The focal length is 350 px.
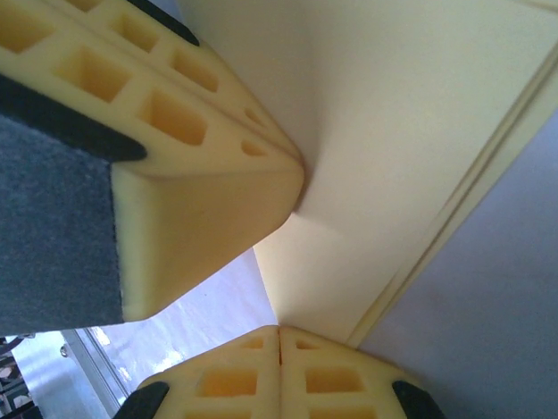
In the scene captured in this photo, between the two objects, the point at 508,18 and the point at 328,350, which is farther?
the point at 328,350

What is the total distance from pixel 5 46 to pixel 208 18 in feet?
0.14

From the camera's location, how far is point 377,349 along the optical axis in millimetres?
72

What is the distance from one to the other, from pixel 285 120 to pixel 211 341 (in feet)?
0.28

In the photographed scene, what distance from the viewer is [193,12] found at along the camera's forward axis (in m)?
0.08

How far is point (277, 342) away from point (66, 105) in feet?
0.21

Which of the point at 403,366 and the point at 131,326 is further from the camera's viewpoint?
the point at 131,326

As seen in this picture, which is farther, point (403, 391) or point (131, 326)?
point (131, 326)

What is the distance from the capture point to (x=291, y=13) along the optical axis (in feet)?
0.21

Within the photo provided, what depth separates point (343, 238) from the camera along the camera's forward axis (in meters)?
0.07

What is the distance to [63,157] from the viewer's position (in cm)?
3.8

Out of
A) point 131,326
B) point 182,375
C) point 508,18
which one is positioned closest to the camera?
point 508,18

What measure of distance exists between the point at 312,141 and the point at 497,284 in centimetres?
4.0

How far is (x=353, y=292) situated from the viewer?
2.87 inches

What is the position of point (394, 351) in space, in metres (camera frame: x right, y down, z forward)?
(0.023, 0.028, 0.070)

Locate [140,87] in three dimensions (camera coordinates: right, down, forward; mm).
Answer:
(-21, -18, 52)

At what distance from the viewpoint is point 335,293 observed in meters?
0.08

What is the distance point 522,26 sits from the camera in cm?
4.4

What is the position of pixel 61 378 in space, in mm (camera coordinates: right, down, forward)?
(-221, 171, 350)

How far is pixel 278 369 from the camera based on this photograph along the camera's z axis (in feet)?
0.22

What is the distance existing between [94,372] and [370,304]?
0.27 meters

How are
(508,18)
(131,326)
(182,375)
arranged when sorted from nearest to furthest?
(508,18) < (182,375) < (131,326)
